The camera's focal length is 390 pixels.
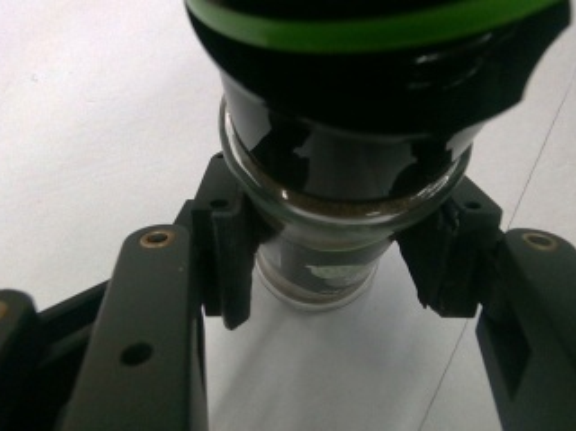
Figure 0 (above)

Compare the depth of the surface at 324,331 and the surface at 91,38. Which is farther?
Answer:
the surface at 91,38
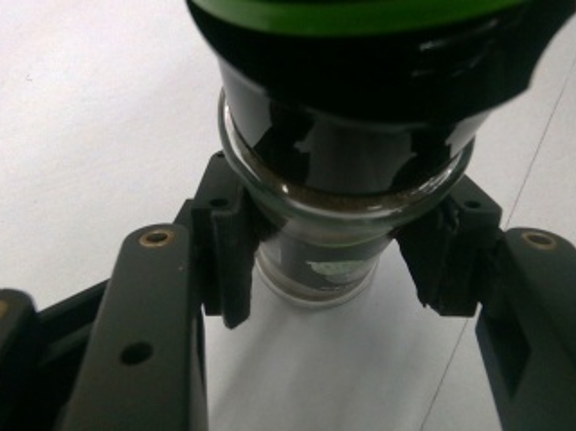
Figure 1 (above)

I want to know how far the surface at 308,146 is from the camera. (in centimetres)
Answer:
approx. 4.6 cm
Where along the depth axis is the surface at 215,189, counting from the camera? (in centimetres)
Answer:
approx. 7.3 cm
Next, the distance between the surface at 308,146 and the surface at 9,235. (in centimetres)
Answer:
approx. 13.6 cm
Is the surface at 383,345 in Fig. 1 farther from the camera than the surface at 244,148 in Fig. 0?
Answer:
yes
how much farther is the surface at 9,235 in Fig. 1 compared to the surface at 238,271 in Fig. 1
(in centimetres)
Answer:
approx. 6.7 cm
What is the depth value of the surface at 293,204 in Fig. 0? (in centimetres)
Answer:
approx. 5.7 cm
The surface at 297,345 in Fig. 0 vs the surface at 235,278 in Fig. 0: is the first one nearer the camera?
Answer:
no
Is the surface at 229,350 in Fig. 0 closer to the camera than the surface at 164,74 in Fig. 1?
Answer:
yes
